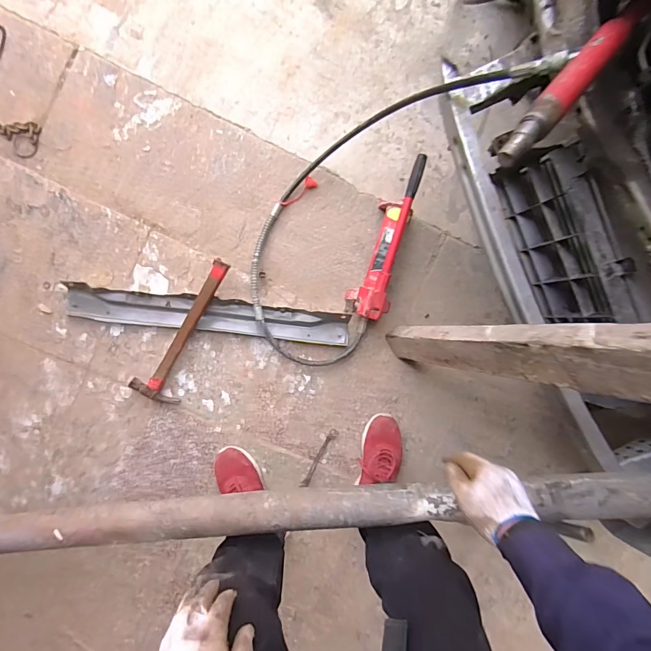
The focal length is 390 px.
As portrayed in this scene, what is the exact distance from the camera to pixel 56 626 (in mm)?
1063

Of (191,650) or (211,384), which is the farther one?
(211,384)

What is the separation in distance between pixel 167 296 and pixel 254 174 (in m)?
0.371

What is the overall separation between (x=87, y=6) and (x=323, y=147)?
647 mm

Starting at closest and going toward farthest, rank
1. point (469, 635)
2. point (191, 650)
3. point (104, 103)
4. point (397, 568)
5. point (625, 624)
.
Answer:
point (625, 624) → point (191, 650) → point (469, 635) → point (397, 568) → point (104, 103)

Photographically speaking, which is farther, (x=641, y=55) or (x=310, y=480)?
(x=310, y=480)

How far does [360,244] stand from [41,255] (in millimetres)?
778

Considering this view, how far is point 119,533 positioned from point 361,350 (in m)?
0.655

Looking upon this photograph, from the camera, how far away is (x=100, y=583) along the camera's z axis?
42.31 inches

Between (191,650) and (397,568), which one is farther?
(397,568)

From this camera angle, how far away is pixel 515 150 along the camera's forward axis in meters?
0.437

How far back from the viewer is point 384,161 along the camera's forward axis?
3.376 feet

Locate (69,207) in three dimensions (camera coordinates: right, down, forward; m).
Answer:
(-0.615, -0.285, 0.943)

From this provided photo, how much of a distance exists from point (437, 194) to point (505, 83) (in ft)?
1.158

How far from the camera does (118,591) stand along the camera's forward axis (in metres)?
1.067

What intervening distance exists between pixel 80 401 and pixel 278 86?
37.02 inches

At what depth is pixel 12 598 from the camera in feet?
3.425

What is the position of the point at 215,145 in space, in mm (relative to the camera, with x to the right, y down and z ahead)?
(-269, -442, 959)

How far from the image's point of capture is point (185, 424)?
3.328 feet

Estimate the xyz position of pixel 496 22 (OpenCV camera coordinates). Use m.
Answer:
(0.504, -0.893, 1.137)

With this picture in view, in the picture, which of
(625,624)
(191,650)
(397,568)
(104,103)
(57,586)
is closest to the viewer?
(625,624)

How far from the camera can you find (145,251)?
967mm

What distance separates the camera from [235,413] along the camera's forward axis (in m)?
1.023
